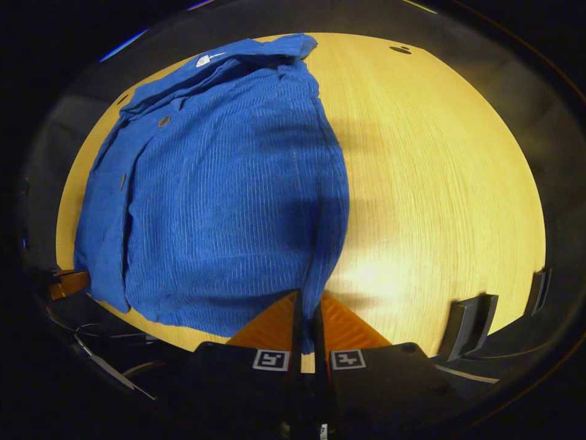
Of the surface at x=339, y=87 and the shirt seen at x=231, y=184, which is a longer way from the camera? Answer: surface at x=339, y=87
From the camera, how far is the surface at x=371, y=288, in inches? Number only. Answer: 5.2
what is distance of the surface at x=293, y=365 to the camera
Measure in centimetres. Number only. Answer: 5.9
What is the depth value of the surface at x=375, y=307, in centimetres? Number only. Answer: 12.7
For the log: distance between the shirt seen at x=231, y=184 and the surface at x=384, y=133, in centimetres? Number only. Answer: 15.4
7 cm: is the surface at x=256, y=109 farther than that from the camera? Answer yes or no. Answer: Yes
